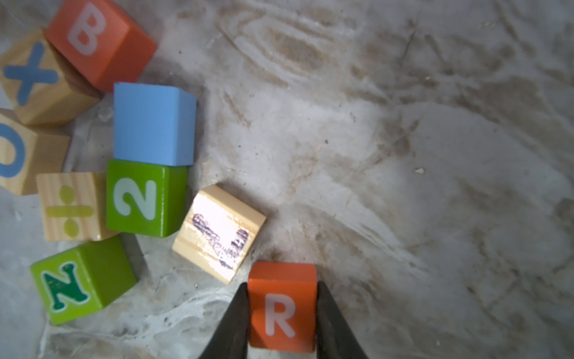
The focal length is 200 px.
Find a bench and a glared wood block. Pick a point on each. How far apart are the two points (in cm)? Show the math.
Bench: pixel (435, 155), depth ≈ 8.7 cm
Glared wood block: pixel (218, 231), depth ≈ 8.4 cm
Difference across the image ≈ 9.7 cm
Depth difference = 8.7 - 8.4 = 0.3 cm
Distance = √(difference across the image² + depth difference²) = √(9.7² + 0.3²) = 9.7 cm
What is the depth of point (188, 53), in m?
0.094
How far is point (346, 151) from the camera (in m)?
0.091
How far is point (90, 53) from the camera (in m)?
0.083
